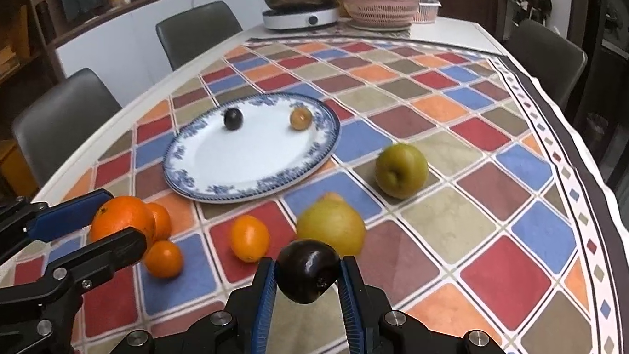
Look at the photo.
[request] If the dark plum and the small dark fruit at [232, 119] swapped places, would the dark plum look smaller to the camera afterward?
[A] yes
[B] no
[reply] A
[request] If the camera fired its flash, would the dark plum catch less of that light than the small brown fruit at [301, 119]?
[A] yes
[B] no
[reply] B
